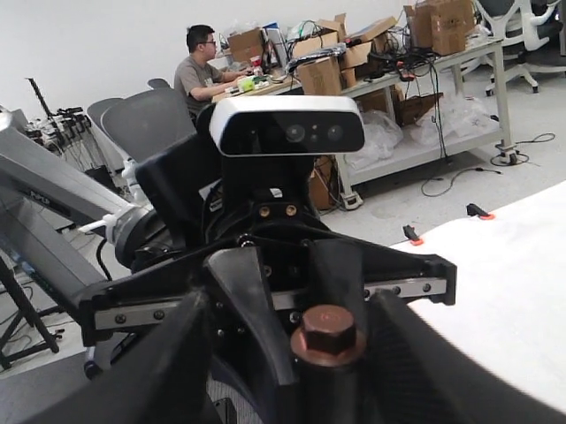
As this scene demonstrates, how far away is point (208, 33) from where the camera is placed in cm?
294.3

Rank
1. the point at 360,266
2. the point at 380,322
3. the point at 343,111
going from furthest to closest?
1. the point at 343,111
2. the point at 360,266
3. the point at 380,322

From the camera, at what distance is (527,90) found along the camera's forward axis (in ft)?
11.316

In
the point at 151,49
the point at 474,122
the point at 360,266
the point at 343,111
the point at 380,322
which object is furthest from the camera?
the point at 151,49

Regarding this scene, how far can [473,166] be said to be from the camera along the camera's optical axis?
257.3cm

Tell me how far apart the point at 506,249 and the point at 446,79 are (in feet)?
8.691

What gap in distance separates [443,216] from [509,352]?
178.2 centimetres

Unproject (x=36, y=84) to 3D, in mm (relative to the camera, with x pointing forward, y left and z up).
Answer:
(3591, 2057, 889)

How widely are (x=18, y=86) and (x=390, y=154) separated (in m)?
3.039

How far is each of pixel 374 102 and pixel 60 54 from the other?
8.373ft

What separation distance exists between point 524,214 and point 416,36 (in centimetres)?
194.9

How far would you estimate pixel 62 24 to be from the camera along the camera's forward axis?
3.465 metres

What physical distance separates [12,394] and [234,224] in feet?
1.968

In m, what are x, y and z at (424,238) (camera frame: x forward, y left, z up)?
(0.738, -0.232, -0.077)

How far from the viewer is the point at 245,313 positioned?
140mm

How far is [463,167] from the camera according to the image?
2.602 meters

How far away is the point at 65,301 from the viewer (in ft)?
1.391

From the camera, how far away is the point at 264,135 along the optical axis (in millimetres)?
188

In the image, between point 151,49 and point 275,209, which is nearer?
point 275,209

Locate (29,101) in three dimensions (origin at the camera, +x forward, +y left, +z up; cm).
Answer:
(361.9, 213.1, 75.6)

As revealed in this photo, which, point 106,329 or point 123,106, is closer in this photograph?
point 106,329

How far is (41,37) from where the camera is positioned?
347.1cm

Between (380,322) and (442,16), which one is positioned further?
(442,16)
